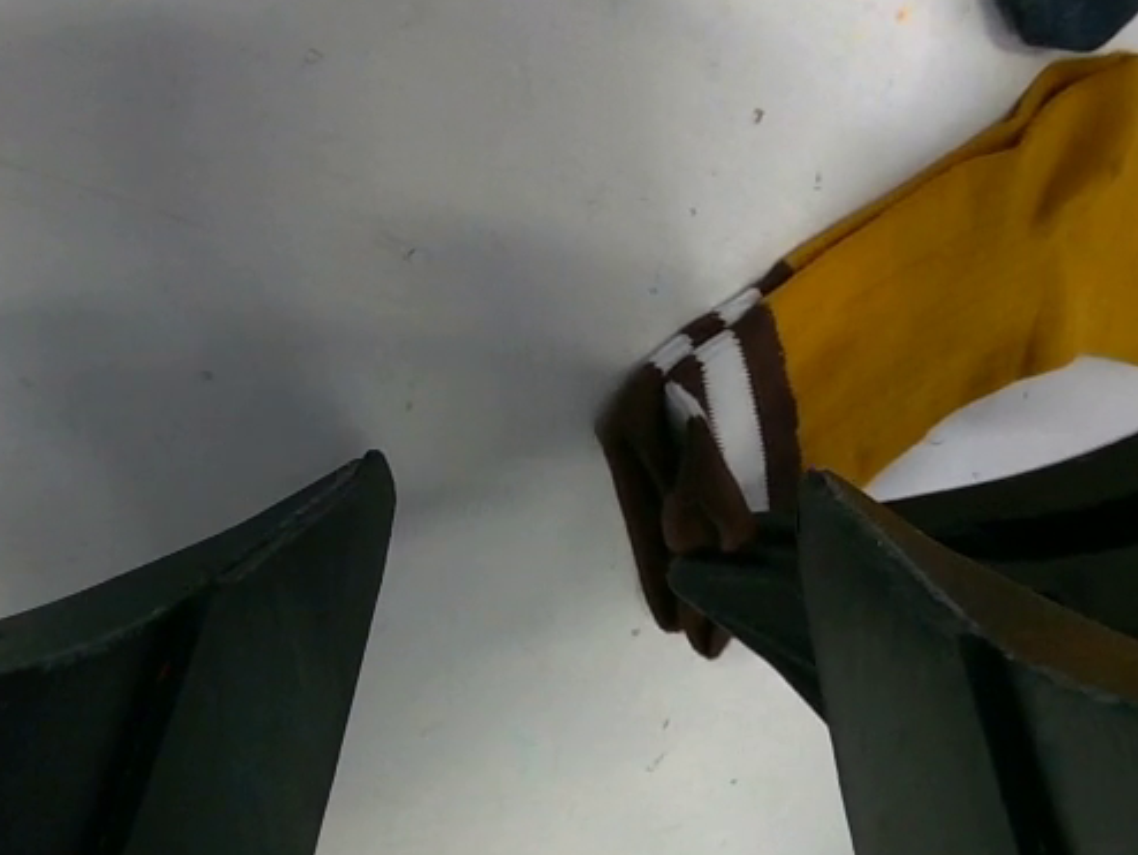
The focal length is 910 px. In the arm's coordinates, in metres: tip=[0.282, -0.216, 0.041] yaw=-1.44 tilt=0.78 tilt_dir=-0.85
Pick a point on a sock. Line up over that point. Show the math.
Sock: pixel (1079, 231)
Going straight down, the gripper lands at: (496, 413)
Gap right in the image ≈ 0.184 m
Gap up in the image ≈ 0.003 m
Image right, in the arm's axes = (cos(yaw), sin(yaw)) = (cos(-1.44), sin(-1.44)) = (0.130, -0.991)
Image up, in the arm's axes = (-sin(yaw), cos(yaw)) = (0.991, 0.130)
Move = gap right · image right + gap up · image up = 0.184 · (0.130, -0.991) + 0.003 · (0.991, 0.130) = (0.027, -0.182) m
Target = tip + move = (0.282, -0.216) + (0.027, -0.182) = (0.309, -0.398) m
Distance to move = √(0.027² + (-0.182)²) = 0.184 m
Lined up before moving (within 0.02 m)? 0.184 ≥ 0.02, so no
